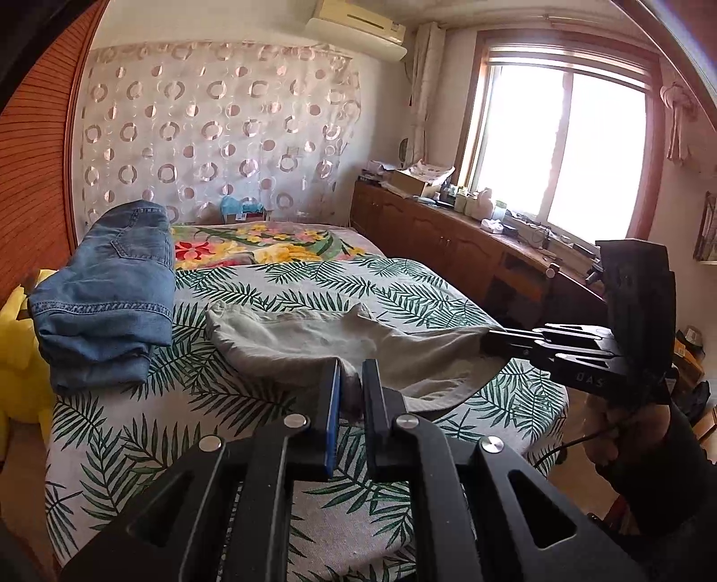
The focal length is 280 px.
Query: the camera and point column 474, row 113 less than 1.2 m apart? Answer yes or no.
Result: No
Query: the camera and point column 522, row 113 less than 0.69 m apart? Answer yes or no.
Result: No
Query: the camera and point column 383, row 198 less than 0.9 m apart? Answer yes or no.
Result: No
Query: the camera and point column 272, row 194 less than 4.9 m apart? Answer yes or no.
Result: Yes
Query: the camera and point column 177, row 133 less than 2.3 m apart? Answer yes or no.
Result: Yes
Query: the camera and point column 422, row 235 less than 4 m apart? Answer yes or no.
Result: Yes
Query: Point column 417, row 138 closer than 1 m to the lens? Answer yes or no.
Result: No
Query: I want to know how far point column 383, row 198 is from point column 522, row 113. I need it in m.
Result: 1.35
